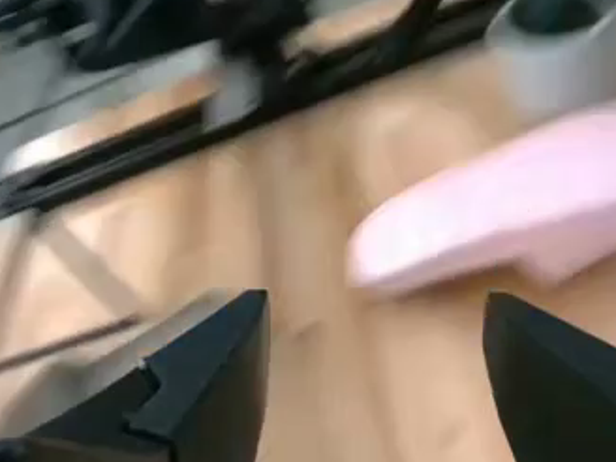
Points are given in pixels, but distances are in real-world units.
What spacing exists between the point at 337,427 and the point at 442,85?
1.148 ft

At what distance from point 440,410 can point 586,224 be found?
14.8 centimetres

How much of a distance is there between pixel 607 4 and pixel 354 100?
0.25 m

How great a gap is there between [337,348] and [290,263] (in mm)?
98

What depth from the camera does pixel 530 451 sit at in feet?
0.29

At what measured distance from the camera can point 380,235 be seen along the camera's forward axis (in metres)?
0.45

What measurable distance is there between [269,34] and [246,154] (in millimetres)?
125

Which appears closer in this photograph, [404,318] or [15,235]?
[404,318]

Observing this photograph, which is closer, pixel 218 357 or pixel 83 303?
pixel 218 357

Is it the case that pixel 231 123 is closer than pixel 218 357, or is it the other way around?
pixel 218 357

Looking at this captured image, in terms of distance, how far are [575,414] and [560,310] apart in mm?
352

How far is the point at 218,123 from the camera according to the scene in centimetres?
67.1

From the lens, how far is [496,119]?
0.54 meters

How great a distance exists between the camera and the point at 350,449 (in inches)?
15.58

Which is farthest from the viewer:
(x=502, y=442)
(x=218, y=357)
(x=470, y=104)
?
(x=470, y=104)

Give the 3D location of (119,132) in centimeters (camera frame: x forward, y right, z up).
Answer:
(76.8, -23.8, 12.5)

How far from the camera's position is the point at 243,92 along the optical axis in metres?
0.69

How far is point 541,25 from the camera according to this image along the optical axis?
495 mm

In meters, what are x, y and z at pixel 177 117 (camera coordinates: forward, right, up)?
(0.725, -0.155, 0.136)

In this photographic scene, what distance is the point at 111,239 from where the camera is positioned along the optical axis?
638 mm

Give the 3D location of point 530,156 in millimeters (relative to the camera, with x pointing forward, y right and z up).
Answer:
(403, 149, 50)

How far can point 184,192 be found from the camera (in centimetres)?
64.5

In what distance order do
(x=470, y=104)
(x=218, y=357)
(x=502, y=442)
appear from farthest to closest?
(x=470, y=104) > (x=502, y=442) > (x=218, y=357)
